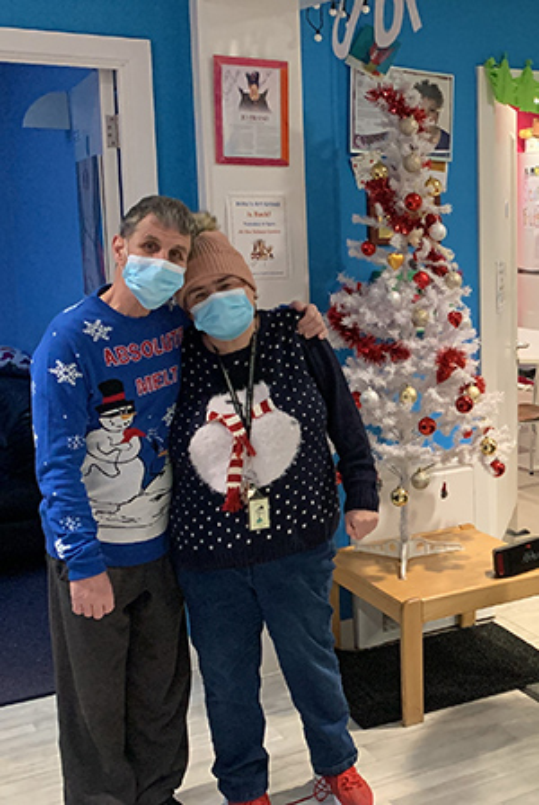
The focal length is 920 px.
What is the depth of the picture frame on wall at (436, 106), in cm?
326.4
